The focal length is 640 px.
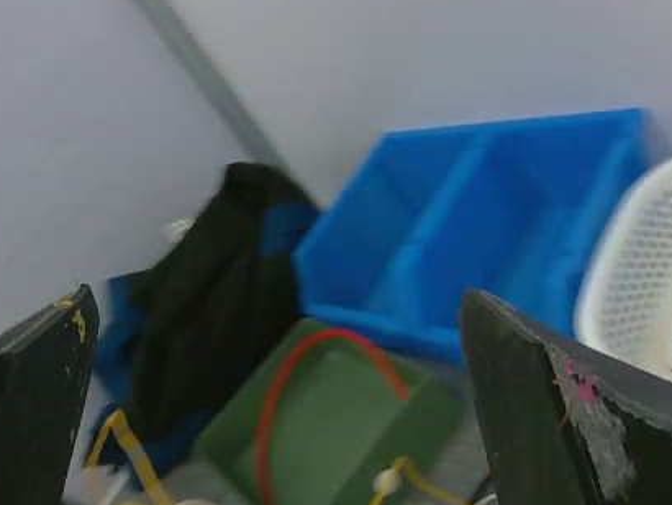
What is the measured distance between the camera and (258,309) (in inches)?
27.37

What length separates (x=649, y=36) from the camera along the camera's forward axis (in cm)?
51.7

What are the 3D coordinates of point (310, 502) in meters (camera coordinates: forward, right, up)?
(0.600, -0.024, -0.229)

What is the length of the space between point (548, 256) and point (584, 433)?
0.59 metres

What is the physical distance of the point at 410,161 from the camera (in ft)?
2.54

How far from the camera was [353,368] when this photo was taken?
694 mm

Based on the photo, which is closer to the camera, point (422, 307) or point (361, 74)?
point (422, 307)

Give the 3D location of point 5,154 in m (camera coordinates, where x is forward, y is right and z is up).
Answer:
(0.712, -0.385, 0.113)

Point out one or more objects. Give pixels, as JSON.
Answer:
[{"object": "red cable", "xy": [264, 443]}]

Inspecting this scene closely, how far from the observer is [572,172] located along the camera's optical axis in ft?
2.14

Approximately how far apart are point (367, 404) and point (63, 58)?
540 millimetres

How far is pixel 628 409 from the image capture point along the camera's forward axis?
8.4cm

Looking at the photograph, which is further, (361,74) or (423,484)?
(361,74)

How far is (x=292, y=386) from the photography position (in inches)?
27.77

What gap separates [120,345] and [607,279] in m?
0.54

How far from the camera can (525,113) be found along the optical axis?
0.65 meters

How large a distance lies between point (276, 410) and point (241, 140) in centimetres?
41.6

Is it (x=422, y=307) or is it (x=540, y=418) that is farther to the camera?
(x=422, y=307)
